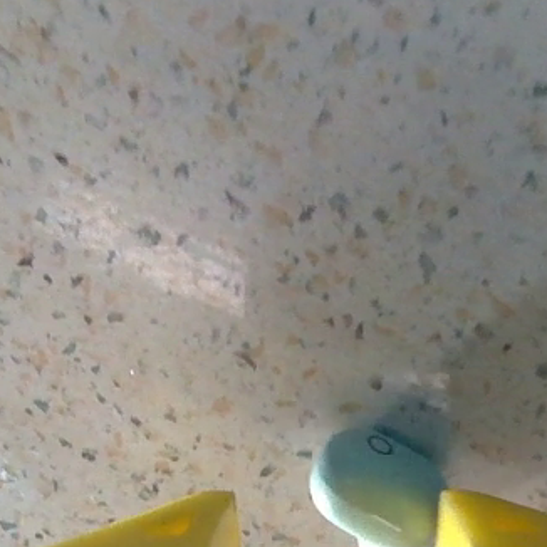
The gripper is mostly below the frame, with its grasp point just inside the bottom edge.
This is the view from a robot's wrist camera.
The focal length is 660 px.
**How far should you strafe to line up with the mint earbud at pixel (376, 494) in centimeters?**
0.6 cm to the right.

**Looking at the wrist camera feed, what's the up/down separation between the mint earbud at pixel (376, 494) and the gripper's pointing line in centimeters?**
Just 0.3 cm up.

